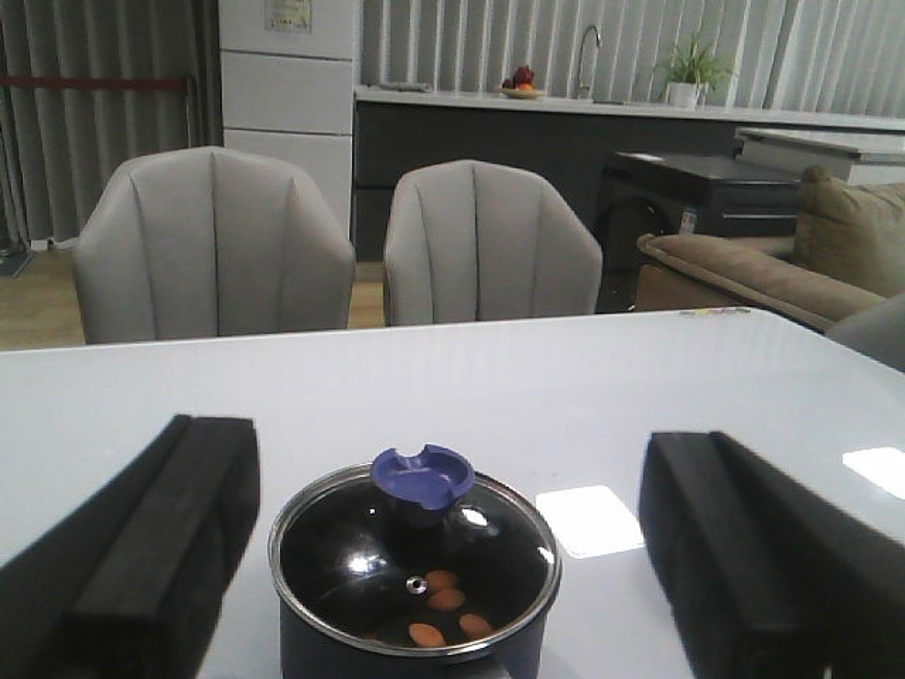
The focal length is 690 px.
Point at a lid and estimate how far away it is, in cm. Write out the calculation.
Pixel: (400, 573)
Endpoints: (373, 464), (452, 652)
Size in the image = sqrt((452 - 373)^2 + (652 - 464)^2) = 204 px
Real size ≈ 10.9 cm
Depth = focal length * real size / size in the image = 690 * 10.9 / 204 = 36.9 cm
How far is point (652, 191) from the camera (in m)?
2.266
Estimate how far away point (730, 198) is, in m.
2.067
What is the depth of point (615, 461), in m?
0.691
